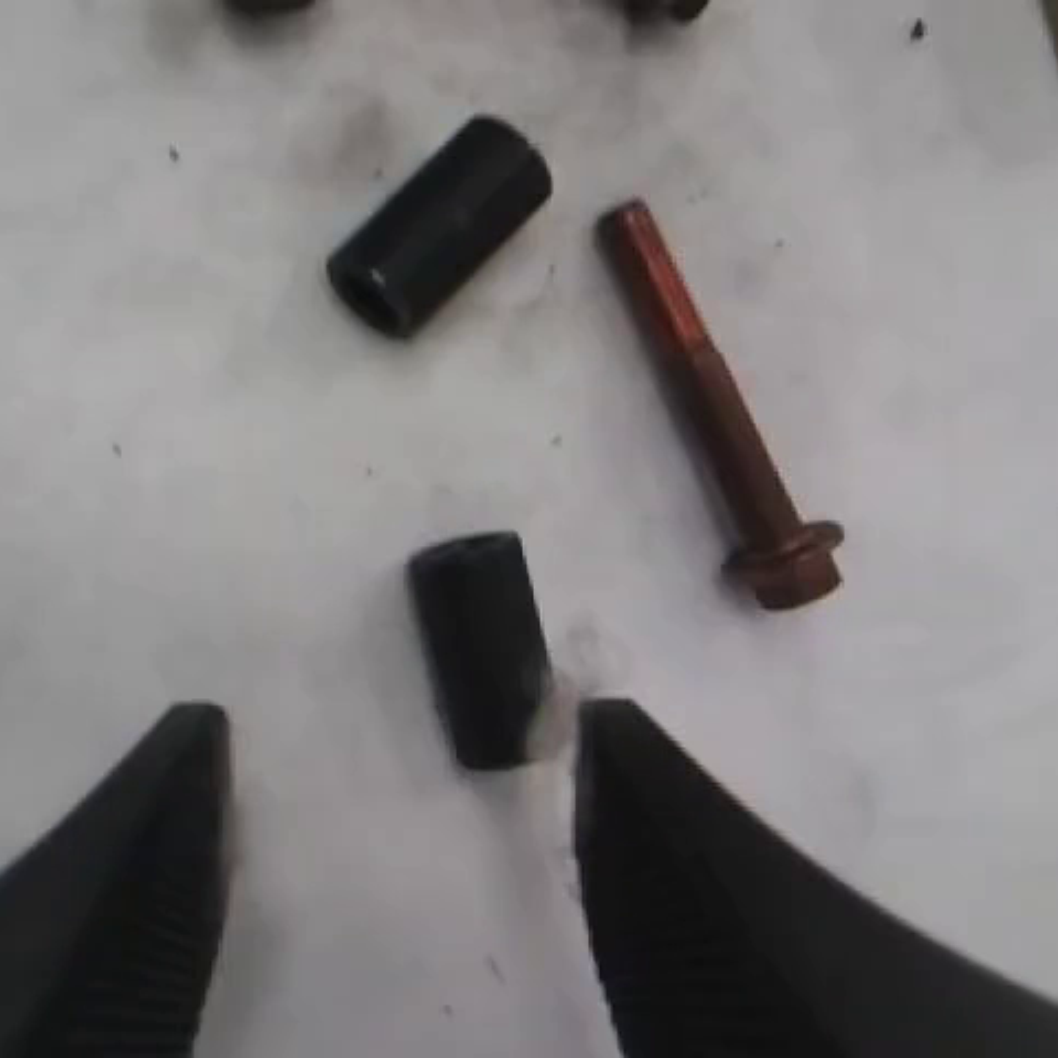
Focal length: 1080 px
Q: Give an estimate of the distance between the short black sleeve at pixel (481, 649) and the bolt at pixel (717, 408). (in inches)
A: About 2.3 in
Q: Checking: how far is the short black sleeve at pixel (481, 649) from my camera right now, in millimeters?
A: About 167 mm
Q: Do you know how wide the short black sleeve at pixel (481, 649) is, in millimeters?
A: About 19 mm
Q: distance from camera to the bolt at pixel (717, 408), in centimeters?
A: About 18.4 cm
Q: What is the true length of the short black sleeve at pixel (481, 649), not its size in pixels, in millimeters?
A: About 36 mm
